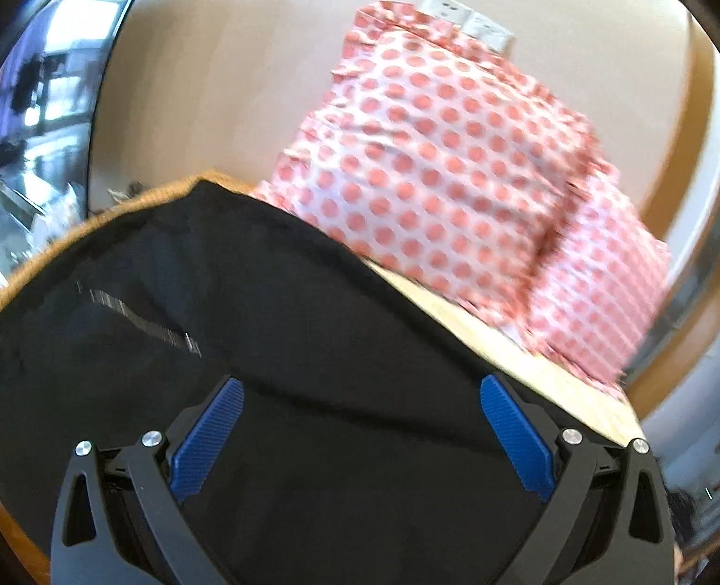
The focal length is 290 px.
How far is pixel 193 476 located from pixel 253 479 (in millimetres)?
100

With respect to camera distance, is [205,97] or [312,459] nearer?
[312,459]

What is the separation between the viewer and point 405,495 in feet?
0.558

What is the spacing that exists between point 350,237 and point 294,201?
0.357 ft

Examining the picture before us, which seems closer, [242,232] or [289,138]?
[242,232]

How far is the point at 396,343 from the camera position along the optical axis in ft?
0.929

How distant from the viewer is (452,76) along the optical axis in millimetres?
338

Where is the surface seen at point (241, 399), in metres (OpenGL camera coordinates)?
(-0.049, -0.044, -0.106)

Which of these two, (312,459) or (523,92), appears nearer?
(312,459)

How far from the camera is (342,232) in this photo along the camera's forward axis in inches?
16.59

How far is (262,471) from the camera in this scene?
14.7cm

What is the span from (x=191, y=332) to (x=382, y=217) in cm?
29.9

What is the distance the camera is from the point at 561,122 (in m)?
0.372

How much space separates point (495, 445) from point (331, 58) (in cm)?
63.2

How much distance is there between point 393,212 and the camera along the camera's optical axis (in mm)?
401

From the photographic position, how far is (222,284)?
9.68 inches

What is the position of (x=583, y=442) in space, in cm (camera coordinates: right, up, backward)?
(6.4, -4.3, -5.5)

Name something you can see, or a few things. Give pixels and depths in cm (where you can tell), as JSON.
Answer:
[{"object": "black pants", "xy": [280, 329], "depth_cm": 23.7}, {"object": "cream bedcover", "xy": [518, 361], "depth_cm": 39.8}, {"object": "white socket", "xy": [471, 22]}]
